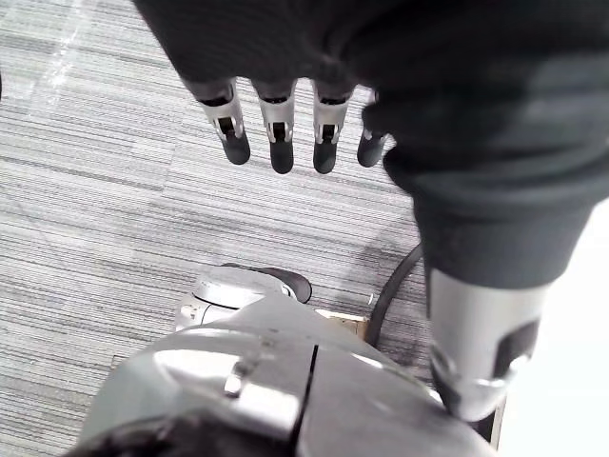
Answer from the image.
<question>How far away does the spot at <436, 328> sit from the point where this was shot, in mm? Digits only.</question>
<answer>79</answer>
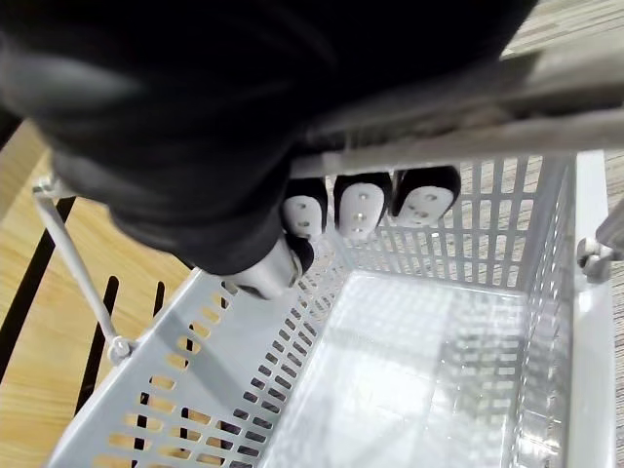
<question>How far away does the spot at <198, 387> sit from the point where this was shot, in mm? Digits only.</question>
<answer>239</answer>
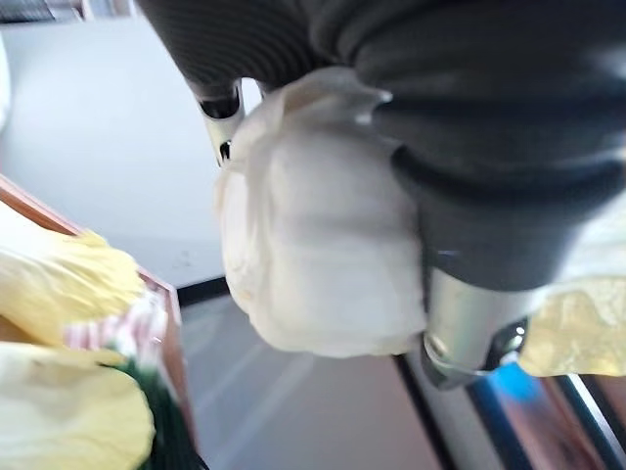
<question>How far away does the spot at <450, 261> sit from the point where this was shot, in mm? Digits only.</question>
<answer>73</answer>
